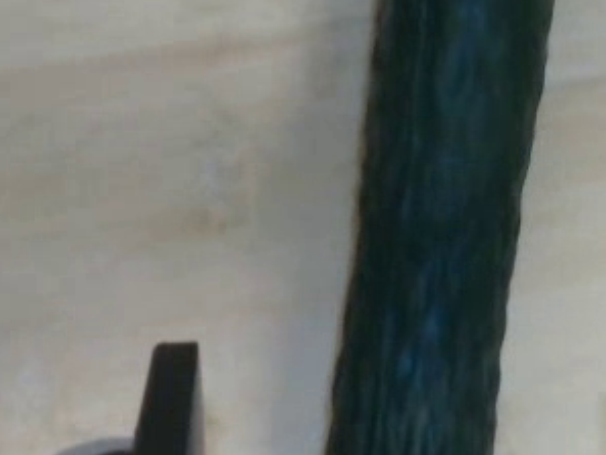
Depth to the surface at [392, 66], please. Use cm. roughly 27.5 cm
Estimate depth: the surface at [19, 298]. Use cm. roughly 31.8 cm
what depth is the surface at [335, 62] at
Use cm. roughly 31.3 cm
